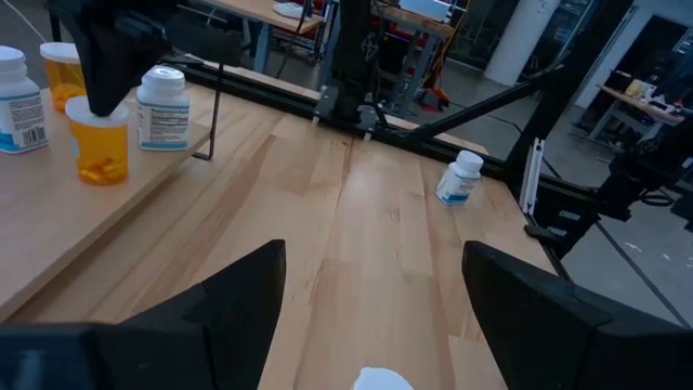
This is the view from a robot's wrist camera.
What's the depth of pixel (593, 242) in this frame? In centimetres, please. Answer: 255.6 centimetres
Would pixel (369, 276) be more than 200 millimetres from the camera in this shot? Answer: yes
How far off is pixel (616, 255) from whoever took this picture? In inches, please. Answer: 97.6 inches
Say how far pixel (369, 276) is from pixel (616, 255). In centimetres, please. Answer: 283.5 centimetres
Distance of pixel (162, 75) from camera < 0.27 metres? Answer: no
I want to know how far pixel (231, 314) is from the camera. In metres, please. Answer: 0.067 metres
